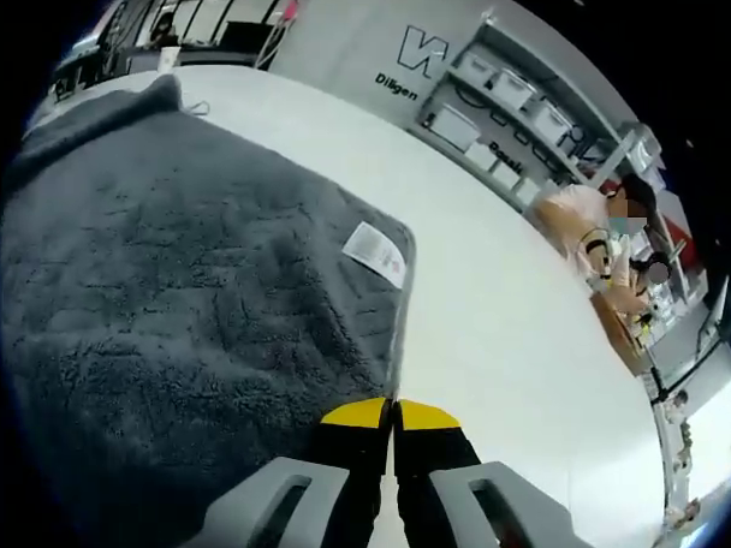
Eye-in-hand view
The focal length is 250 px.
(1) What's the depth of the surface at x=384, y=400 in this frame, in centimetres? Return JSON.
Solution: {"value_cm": 10.0}
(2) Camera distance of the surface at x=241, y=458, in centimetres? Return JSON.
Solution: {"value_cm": 7.2}
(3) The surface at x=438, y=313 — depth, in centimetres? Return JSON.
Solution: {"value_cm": 18.7}
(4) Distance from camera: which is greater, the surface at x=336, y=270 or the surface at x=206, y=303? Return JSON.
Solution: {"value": "surface at x=336, y=270"}
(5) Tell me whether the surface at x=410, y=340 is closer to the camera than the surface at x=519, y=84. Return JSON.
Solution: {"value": true}
